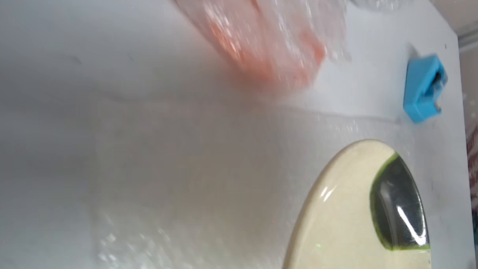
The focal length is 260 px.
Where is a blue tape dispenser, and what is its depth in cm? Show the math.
Position in the image: (425, 77)
Edge pixels: (421, 122), (429, 55)
Size in pixels = sqrt((429 - 421)**2 + (122 - 55)**2) = 67 px
Real size ~ 10.6 cm
Distance = focal length * real size / size in pixels = 260 * 10.6 / 67 = 41.1 cm
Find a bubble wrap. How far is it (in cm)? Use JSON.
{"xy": [207, 175], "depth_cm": 19.1}
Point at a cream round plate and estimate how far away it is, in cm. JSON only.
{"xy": [357, 268], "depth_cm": 14.7}
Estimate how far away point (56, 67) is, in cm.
14.2
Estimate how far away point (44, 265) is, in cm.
13.1
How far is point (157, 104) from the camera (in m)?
0.17
